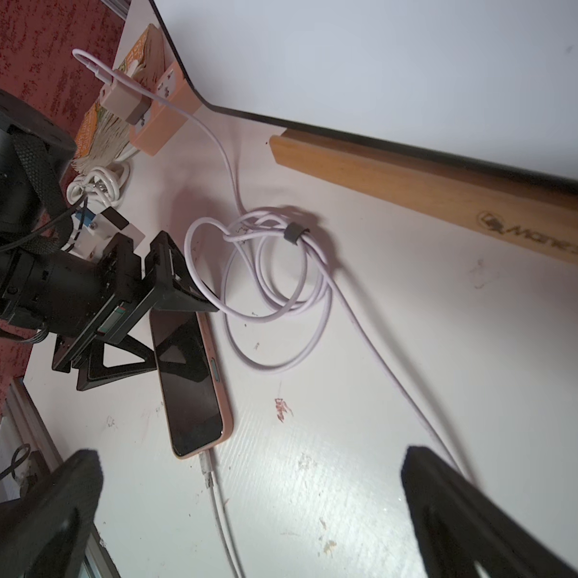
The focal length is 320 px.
fingertip closer (the phone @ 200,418 or the tan power strip @ 161,121) - the phone
